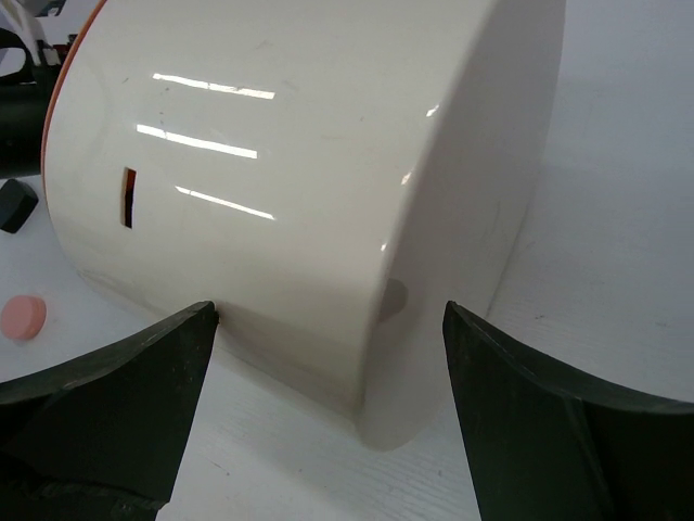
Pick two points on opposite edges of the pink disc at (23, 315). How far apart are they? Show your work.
Physical size ≈ 5.4 cm
Opposite edges: (23, 295), (23, 339)
Size in the image = 339 − 295 = 44 px
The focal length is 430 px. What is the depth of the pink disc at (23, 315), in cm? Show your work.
Depth = focal length × physical size ÷ size in the image = 430 × 5.4 ÷ 44 = 52.8 cm
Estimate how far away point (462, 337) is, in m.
0.129
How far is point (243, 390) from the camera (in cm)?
39.2
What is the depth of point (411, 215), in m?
0.120
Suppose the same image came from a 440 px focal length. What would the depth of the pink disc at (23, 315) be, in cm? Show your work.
Depth = focal length × physical size ÷ size in the image = 440 × 5.4 ÷ 44 = 54.0 cm
